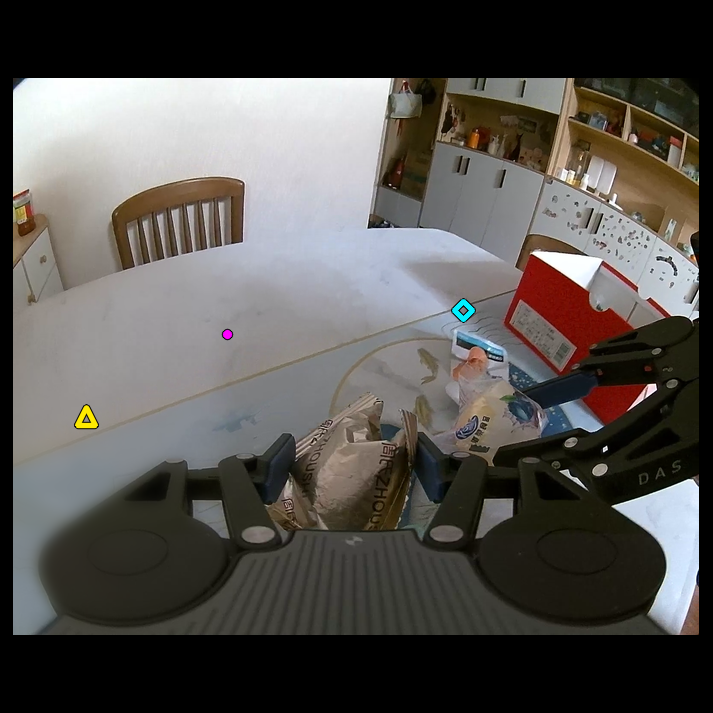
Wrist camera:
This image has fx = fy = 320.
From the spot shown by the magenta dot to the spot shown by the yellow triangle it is 16.9 centimetres.
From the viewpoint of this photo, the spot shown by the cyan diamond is 42.1 centimetres away.
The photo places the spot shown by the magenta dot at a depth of 31.5 centimetres.
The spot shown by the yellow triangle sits 20.9 centimetres from the camera.
